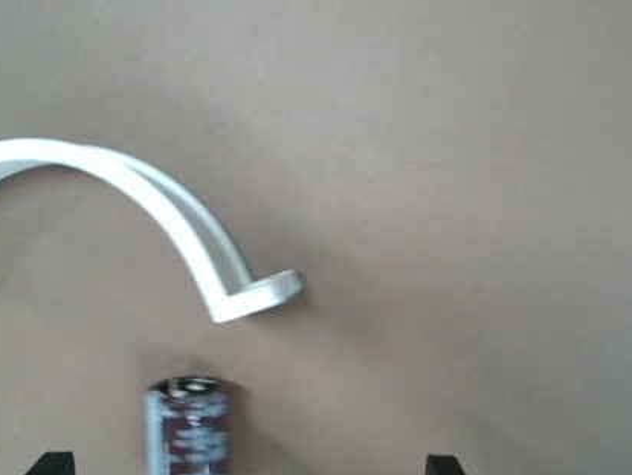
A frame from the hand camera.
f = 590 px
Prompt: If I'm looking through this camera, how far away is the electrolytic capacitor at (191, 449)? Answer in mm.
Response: 205 mm

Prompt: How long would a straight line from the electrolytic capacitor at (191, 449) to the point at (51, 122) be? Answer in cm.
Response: 13.7 cm

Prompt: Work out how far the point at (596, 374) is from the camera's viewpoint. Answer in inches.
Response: 8.1 in

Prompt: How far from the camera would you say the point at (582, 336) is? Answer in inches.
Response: 8.1 in

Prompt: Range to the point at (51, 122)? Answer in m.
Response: 0.230 m

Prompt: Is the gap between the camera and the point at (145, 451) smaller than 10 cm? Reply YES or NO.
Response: NO

